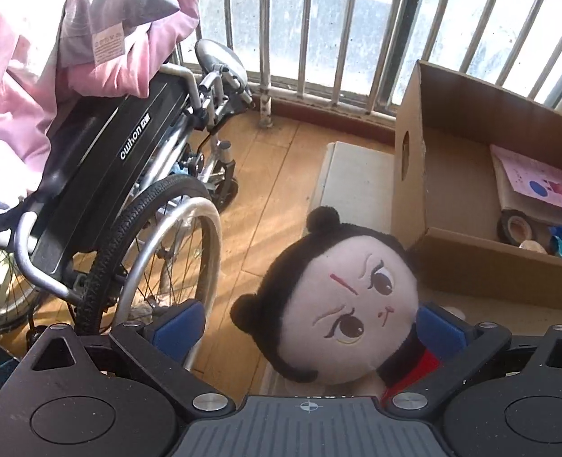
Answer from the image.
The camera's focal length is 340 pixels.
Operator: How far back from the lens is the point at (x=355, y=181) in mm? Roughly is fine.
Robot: 417 mm
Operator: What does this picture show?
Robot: A gripper with blue pads is in front of a plush doll lying on its side, with a wheelchair on the left and a cardboard box on the right, beside a barred window.
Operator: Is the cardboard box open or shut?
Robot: The cardboard box is open.
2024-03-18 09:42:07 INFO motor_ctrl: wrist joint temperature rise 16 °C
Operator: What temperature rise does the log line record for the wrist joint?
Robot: The log line records a temperature rise of 16 °C.
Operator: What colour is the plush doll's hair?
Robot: Black
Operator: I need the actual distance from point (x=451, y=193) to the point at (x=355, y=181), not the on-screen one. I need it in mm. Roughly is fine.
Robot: 141 mm
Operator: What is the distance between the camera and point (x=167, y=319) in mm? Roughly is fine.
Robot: 110 mm
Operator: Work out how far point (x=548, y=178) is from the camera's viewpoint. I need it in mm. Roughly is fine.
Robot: 400 mm
